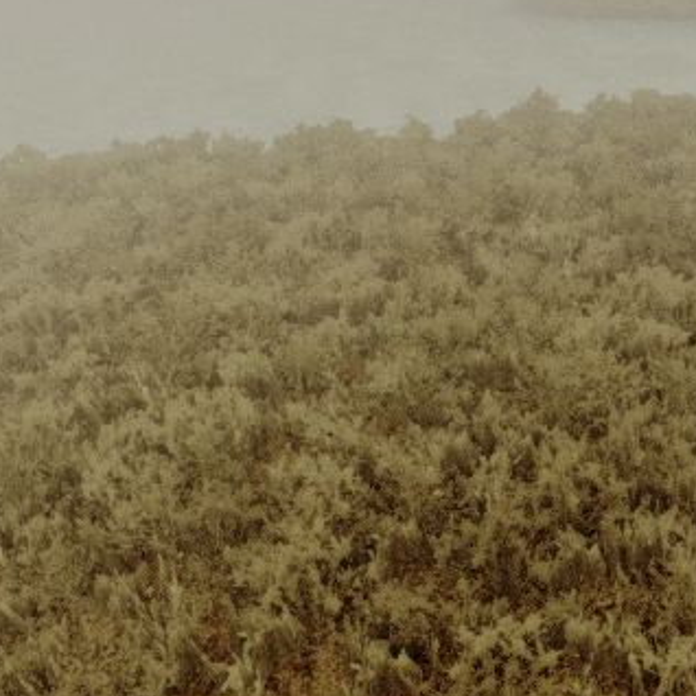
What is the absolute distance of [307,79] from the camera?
829 inches

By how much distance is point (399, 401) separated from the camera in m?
5.53

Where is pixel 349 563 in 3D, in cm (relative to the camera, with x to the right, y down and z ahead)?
(4, 131, 451)

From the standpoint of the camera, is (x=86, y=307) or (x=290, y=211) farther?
(x=290, y=211)

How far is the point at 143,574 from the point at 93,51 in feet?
101

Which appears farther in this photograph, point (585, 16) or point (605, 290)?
point (585, 16)

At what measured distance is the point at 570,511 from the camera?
4.36 meters

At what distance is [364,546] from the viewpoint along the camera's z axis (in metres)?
4.45

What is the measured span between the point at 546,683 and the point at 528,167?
801 cm

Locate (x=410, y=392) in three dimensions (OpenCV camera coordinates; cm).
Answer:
(51, 33, 550)

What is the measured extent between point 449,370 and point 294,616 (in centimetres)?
222

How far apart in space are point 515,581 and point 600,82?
16519mm

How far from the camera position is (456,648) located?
3852 millimetres

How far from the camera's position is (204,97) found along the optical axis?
20.0 metres

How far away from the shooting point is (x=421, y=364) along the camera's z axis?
546 centimetres

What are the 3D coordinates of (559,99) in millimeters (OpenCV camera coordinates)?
(5076, -5978, 15782)

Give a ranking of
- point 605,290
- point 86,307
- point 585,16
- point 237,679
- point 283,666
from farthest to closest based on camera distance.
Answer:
point 585,16
point 86,307
point 605,290
point 283,666
point 237,679

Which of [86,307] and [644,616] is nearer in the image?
[644,616]

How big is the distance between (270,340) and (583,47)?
19.9m

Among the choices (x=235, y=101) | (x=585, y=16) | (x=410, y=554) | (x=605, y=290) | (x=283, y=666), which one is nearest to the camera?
(x=283, y=666)

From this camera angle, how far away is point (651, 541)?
3.85 m

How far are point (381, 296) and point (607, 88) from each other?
12545 mm

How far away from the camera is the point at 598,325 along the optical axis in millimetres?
5486
